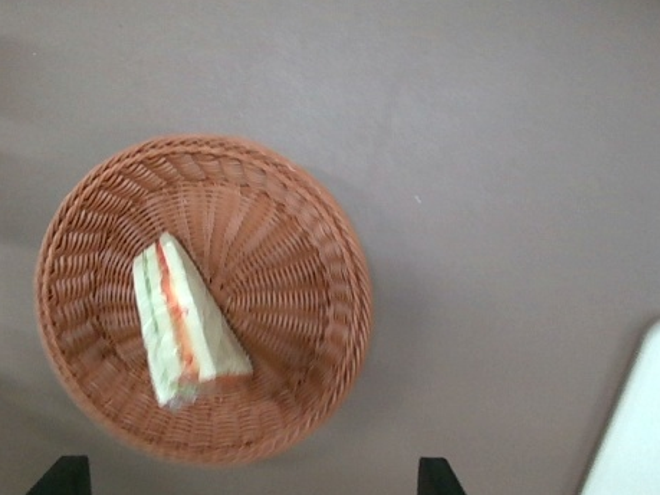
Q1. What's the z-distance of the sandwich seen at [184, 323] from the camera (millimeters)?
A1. 429 millimeters.

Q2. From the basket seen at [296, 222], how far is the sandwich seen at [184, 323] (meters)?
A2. 0.138 meters.

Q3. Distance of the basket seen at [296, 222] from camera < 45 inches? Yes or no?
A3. Yes.

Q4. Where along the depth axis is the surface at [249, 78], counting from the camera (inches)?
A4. 19.6 inches.

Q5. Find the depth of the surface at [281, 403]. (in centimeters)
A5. 51.2 centimeters.

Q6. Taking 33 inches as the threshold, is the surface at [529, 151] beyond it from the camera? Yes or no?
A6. No.

